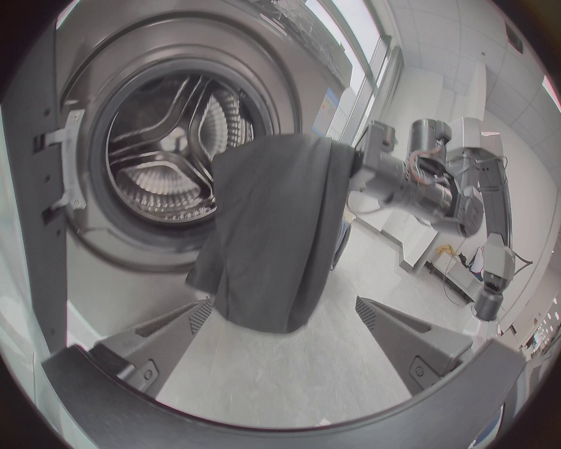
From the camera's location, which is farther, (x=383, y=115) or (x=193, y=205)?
(x=383, y=115)

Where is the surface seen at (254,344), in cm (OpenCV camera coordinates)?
(-8.4, 39.5, 41.2)

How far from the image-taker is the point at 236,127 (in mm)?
489

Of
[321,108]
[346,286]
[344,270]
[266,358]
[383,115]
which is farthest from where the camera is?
[383,115]

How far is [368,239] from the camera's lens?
5.902ft

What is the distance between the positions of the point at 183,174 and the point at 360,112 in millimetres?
2166

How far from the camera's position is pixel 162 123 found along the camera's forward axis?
0.31m

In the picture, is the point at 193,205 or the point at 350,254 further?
the point at 350,254

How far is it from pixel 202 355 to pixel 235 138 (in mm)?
726

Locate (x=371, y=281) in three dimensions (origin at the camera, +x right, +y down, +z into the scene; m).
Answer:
(0.677, 0.427, 0.981)

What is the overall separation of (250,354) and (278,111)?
64.3 cm

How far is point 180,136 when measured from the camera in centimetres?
36.6

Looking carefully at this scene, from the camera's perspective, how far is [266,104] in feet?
0.74

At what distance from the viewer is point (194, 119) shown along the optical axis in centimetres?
36.5

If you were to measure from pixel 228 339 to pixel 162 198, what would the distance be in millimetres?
512

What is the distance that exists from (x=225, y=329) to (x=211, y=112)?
71.7cm

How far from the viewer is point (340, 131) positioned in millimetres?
1718

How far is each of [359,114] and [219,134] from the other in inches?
78.07

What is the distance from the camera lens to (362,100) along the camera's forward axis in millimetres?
1480

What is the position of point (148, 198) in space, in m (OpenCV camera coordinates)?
(-0.427, -0.083, 0.392)

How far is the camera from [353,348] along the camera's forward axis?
47.9cm

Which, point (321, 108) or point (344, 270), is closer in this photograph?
point (321, 108)

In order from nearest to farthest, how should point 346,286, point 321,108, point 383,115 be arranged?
point 321,108 → point 346,286 → point 383,115
